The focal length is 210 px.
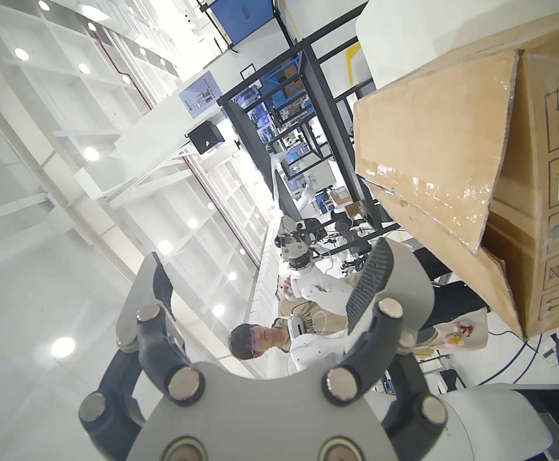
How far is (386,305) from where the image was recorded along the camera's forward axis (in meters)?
0.073

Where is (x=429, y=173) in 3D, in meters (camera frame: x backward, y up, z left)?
(-0.185, 0.050, -0.144)

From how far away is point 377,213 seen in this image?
0.895 m

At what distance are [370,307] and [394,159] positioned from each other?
0.233 meters

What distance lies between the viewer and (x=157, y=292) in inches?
3.53

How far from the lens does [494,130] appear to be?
11.0 cm

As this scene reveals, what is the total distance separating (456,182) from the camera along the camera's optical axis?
15.3 centimetres

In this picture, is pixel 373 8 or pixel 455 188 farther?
pixel 373 8

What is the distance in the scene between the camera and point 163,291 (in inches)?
3.74

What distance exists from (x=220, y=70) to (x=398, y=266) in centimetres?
430.7

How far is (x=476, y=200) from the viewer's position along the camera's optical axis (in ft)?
0.438

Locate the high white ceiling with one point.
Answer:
[43,196]

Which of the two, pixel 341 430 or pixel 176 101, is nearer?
pixel 341 430

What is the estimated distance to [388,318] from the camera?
72 millimetres

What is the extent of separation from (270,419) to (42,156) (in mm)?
3923

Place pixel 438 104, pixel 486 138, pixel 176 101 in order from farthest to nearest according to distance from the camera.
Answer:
pixel 176 101 → pixel 438 104 → pixel 486 138

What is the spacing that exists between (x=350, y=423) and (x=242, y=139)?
85.7cm

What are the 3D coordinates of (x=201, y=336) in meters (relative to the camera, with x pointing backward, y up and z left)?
(-3.548, -1.838, 1.217)
